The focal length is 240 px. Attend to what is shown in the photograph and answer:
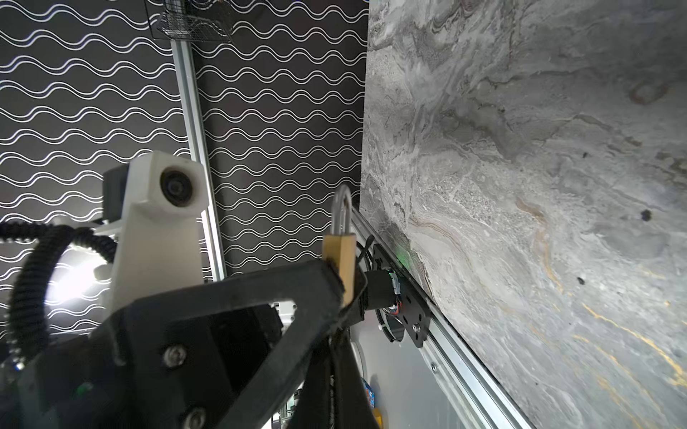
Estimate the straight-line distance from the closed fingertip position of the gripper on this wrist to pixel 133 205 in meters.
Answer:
0.112

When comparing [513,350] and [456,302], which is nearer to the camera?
[513,350]

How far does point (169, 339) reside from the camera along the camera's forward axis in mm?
85

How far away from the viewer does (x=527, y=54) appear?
0.192 metres

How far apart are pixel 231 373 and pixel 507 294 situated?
0.241 m

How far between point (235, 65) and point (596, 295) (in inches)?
25.36

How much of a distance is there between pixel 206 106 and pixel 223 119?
0.041 metres

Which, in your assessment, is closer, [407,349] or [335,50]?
[407,349]

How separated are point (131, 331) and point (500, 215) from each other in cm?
27.2

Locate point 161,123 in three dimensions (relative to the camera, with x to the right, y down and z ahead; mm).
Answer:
(-375, -175, 530)

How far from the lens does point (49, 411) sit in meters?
0.071

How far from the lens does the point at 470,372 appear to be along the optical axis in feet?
0.899

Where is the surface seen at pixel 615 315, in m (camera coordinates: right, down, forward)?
(0.179, 0.063, 0.151)

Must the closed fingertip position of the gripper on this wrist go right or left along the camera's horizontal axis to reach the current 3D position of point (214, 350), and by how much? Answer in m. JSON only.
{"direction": "left", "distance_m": 0.045}

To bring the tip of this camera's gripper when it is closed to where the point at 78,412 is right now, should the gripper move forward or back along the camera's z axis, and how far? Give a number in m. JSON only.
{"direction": "back", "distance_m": 0.020}

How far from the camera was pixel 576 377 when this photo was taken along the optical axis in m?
0.174

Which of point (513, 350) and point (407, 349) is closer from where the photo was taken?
point (513, 350)

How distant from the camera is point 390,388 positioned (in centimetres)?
49.8

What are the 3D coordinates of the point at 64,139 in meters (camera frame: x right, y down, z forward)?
(-0.556, -0.136, 0.499)

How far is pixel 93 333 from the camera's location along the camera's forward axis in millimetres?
89

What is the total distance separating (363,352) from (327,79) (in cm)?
67.8

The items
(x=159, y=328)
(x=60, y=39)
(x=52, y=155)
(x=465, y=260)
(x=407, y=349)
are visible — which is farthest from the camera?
(x=52, y=155)

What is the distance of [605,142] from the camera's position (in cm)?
15.0

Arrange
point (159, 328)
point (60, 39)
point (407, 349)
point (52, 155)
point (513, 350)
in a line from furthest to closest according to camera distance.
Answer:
point (52, 155), point (60, 39), point (407, 349), point (513, 350), point (159, 328)

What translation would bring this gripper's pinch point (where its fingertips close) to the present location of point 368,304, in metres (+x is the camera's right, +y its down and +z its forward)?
(0.063, 0.104, 0.316)

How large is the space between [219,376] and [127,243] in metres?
0.076

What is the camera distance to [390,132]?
0.437m
